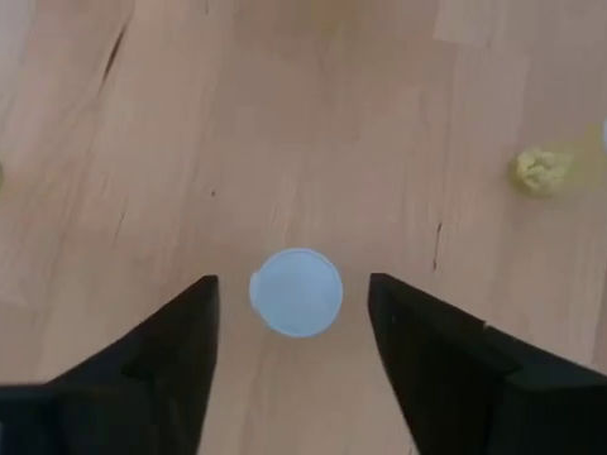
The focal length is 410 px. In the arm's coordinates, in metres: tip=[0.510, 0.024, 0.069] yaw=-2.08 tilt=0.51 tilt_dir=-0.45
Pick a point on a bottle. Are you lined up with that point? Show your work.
Bottle: pixel (295, 291)
Where the gripper would land: (301, 297)
Gap right in the image ≈ -0.001 m
Gap up in the image ≈ 0.002 m
Image right, in the arm's axes = (cos(yaw), sin(yaw)) = (cos(-2.08), sin(-2.08)) = (-0.487, -0.873)
Image up, in the arm's axes = (-sin(yaw), cos(yaw)) = (0.873, -0.487)
Move = gap right · image right + gap up · image up = -0.001 · (-0.487, -0.873) + 0.002 · (0.873, -0.487) = (0.002, 0.000) m
Goal = tip + move = (0.510, 0.024) + (0.002, 0.000) = (0.512, 0.024) m
Length of the move = √(0.002² + 0.000²) = 0.002 m
Lined up (within 0.02 m)? 0.002 < 0.02, so yes
